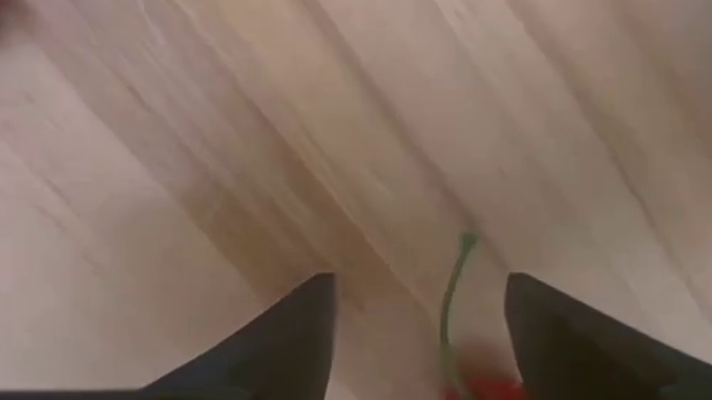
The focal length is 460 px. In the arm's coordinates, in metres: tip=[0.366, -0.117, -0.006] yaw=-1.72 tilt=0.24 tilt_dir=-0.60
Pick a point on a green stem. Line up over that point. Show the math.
Green stem: pixel (446, 323)
Where the gripper would land: (425, 283)
Offset right in the picture: about 0.006 m
Offset up in the picture: about -0.010 m
Picture right, in the arm's axes = (cos(yaw), sin(yaw)) = (cos(-1.72), sin(-1.72)) = (-0.149, -0.989)
Picture up, in the arm's axes = (-sin(yaw), cos(yaw)) = (0.989, -0.149)
Move = offset right * picture right + offset up * picture up = 0.006 * (-0.149, -0.989) + (-0.010) * (0.989, -0.149) = (-0.011, -0.004) m
Target = tip + move = (0.366, -0.117) + (-0.011, -0.004) = (0.355, -0.121) m
Length of the move = sqrt((-0.011)^2 + (-0.004)^2) = 0.012 m
Lined up before moving (within 0.02 m)? 0.012 < 0.02, so yes
